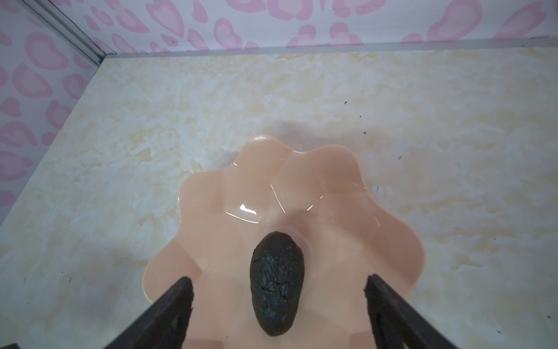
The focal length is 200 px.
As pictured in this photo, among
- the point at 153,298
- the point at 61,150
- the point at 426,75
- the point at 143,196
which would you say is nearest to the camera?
the point at 153,298

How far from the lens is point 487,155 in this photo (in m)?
0.22

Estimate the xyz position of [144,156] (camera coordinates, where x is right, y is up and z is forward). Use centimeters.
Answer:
(-23.5, 2.7, 34.4)

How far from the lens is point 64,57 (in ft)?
1.57

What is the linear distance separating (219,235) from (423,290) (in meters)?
0.23

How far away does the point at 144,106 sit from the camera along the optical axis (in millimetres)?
390

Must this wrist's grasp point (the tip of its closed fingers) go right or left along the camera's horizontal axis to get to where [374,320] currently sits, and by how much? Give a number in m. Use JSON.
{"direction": "right", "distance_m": 0.043}

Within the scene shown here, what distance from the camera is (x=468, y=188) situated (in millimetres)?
217

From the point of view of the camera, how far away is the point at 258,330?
0.20 meters

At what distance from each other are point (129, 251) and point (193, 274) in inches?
5.58

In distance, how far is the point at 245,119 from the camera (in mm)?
321

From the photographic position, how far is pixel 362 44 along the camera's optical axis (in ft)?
1.09

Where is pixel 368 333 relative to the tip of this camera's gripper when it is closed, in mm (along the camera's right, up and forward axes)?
(78, -75, 69)

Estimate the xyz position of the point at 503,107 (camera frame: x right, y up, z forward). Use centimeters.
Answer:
(27.5, 7.5, 23.7)

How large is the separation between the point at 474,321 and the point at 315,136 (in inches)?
9.47

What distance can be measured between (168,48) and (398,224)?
21.90 inches

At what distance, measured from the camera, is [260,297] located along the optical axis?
17.7cm

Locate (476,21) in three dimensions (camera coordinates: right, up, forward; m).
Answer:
(0.282, 0.202, 0.276)

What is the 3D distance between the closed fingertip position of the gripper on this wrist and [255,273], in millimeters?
97

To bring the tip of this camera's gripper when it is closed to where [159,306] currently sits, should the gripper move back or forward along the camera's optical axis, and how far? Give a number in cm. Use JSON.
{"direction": "back", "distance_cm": 2.1}

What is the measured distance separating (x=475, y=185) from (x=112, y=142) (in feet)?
1.86

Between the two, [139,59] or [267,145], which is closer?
[267,145]

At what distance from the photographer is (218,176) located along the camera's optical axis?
0.24 m

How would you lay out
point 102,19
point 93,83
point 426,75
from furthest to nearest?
point 93,83, point 102,19, point 426,75

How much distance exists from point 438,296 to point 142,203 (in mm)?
398

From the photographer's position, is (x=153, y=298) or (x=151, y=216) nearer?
(x=153, y=298)
